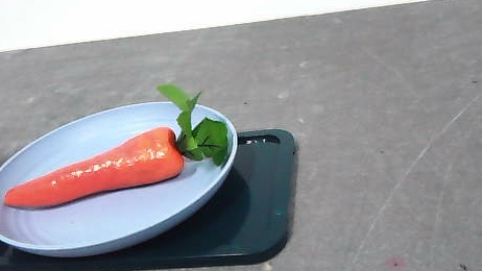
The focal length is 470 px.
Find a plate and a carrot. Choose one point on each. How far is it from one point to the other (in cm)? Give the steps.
Plate: pixel (99, 223), depth ≈ 34.5 cm
Carrot: pixel (148, 159), depth ≈ 35.5 cm
Difference across the image ≈ 5.8 cm
Depth difference = 35.5 - 34.5 = 1.0 cm
Straight-line distance = sqrt(difference across the image^2 + depth difference^2) = sqrt(5.8^2 + 1.0^2) = 5.9 cm
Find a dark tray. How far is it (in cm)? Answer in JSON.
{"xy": [241, 227], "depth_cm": 32.1}
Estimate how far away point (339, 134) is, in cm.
40.9
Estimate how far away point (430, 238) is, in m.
0.292
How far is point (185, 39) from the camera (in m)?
0.703
